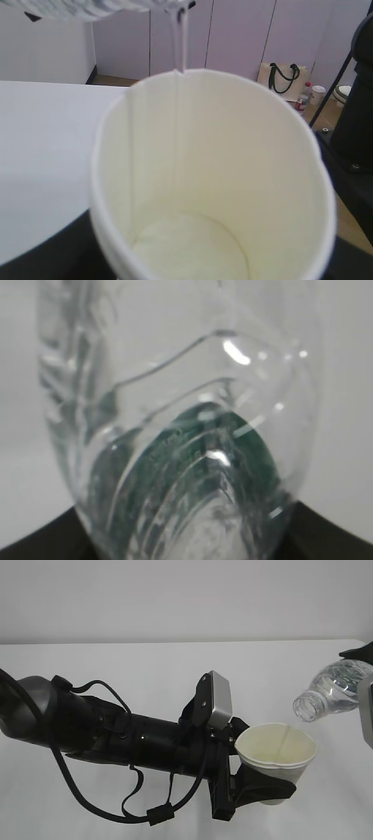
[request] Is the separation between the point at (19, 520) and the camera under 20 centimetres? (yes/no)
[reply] no
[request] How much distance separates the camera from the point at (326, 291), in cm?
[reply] around 41.1 centimetres
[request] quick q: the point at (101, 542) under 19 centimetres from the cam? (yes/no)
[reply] yes
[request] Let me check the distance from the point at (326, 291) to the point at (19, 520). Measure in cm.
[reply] around 48.5 centimetres
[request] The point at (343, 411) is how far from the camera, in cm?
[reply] around 41.7 centimetres
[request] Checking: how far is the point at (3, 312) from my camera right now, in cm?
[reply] around 24.4 centimetres
